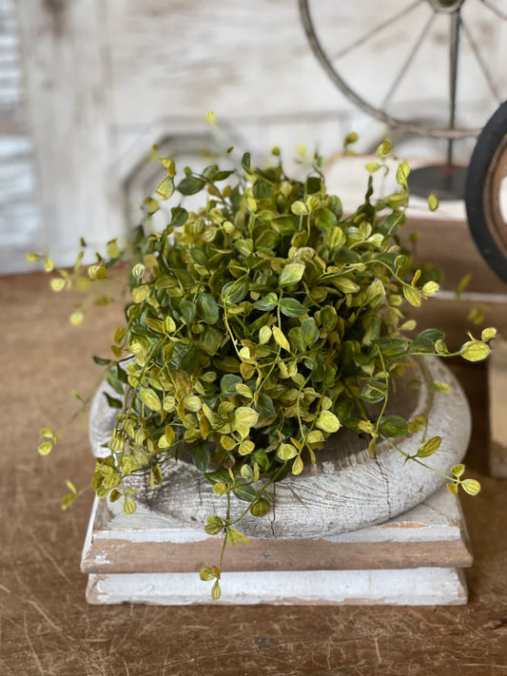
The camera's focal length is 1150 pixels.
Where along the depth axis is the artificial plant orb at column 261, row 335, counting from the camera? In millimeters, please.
approx. 583 millimeters
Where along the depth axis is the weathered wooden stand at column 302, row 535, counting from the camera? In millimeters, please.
approx. 625 millimeters
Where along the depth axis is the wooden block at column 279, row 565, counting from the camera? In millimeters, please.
approx. 647 millimeters
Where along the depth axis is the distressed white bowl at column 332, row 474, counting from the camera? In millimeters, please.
approx. 627 millimeters
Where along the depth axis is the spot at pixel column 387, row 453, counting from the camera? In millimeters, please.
approx. 637 millimeters
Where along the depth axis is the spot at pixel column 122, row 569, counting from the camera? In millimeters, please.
approx. 651 millimeters
